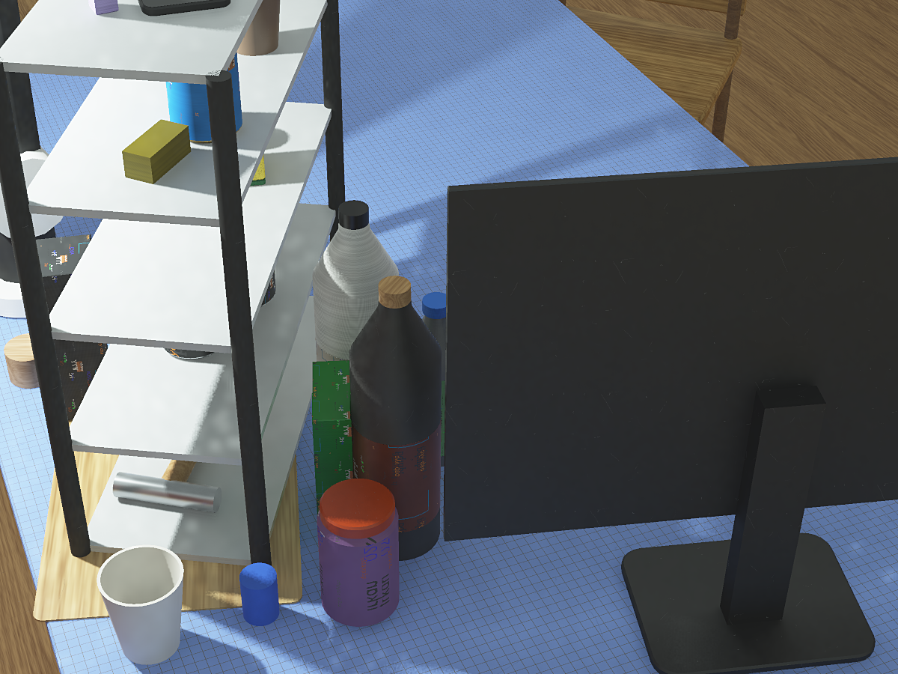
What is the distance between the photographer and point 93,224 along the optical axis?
205.0 cm

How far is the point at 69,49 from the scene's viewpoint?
1243 millimetres

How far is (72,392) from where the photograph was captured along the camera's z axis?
169.5cm

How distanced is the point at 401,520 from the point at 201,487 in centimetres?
22.0

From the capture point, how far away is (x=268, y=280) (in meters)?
1.46

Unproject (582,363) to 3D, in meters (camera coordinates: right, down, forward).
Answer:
(0.113, 0.022, 1.285)

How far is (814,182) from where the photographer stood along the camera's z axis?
3.963ft

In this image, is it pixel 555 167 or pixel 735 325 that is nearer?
pixel 735 325

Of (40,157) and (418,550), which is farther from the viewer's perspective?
(40,157)

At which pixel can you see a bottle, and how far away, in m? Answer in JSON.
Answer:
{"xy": [399, 413], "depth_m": 1.433}

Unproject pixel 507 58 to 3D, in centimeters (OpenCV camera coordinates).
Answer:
(9.5, -44.9, 246.1)

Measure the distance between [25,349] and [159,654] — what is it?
0.48 m

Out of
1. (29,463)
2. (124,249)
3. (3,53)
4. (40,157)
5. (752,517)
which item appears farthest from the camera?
(40,157)

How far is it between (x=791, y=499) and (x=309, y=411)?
0.59 m

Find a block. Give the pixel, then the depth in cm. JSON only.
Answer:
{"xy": [156, 151], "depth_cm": 132.8}

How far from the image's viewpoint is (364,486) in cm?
144.1

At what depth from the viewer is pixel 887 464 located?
140.8cm

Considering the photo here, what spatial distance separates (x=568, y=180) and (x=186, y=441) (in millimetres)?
505

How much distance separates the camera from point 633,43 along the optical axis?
3181 mm
